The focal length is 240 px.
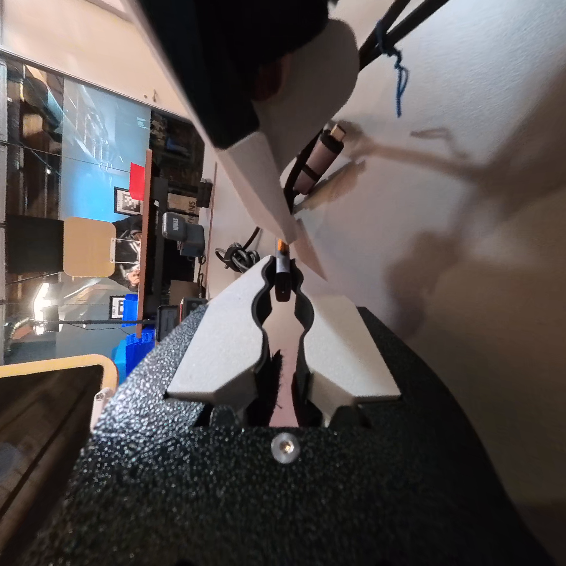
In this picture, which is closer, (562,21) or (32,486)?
(562,21)

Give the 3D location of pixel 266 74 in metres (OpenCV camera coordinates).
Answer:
(-0.005, -0.057, 0.065)

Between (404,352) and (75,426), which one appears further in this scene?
(75,426)

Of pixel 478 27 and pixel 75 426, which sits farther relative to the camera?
pixel 75 426

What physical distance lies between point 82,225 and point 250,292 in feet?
5.663

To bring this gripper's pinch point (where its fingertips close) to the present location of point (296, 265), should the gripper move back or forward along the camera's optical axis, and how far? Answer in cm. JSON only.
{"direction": "back", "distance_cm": 3.0}

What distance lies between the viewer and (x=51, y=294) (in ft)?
4.501

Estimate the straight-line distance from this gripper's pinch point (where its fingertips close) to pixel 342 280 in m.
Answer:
0.040

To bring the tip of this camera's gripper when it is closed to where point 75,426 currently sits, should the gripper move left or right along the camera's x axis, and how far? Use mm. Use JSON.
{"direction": "left", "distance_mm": 325}

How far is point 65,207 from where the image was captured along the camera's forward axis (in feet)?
9.852

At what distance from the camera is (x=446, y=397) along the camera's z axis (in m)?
0.063

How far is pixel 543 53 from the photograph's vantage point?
0.078 meters

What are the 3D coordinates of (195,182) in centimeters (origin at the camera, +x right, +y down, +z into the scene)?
(-138.8, -157.9, 374.6)

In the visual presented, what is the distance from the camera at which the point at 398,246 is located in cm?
11.9

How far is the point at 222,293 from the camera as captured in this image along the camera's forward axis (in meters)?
0.101

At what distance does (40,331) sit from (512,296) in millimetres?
1915

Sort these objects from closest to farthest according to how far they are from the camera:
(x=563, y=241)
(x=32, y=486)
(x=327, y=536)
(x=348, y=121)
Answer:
(x=327, y=536) < (x=563, y=241) < (x=348, y=121) < (x=32, y=486)

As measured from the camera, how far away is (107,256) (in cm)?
146.2

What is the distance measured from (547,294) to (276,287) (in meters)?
0.100

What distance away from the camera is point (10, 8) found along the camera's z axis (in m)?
2.570

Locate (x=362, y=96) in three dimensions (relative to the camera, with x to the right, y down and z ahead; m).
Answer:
(0.049, -0.115, 0.147)

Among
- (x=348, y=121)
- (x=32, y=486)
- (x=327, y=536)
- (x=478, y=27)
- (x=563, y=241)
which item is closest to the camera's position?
(x=327, y=536)

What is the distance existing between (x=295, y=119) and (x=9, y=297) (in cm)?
442.7

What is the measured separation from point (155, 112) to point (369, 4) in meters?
4.310

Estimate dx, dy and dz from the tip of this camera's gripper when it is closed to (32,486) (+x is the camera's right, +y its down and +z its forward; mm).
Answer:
(-352, 301, 181)

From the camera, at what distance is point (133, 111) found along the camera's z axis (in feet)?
10.570

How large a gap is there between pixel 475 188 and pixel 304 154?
96 millimetres
